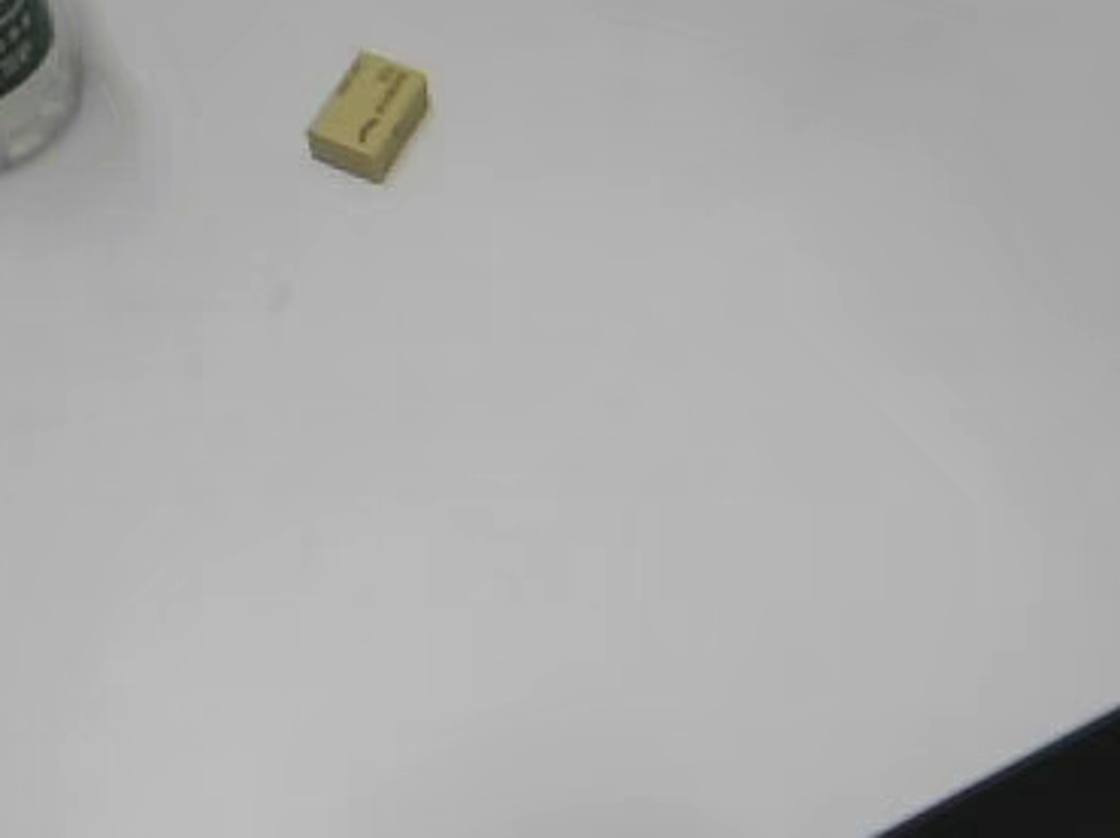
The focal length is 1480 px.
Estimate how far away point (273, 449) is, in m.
0.371
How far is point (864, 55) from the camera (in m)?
0.431
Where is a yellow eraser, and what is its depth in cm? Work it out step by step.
Location: (379, 104)
Edges: (339, 167), (402, 68)
Size in pixels = √((402 − 339)² + (167 − 68)²) = 117 px
Physical size ≈ 3.4 cm
Depth = focal length × physical size / size in pixels = 1480 × 3.4 / 117 = 43.0 cm
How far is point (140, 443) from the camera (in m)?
0.370
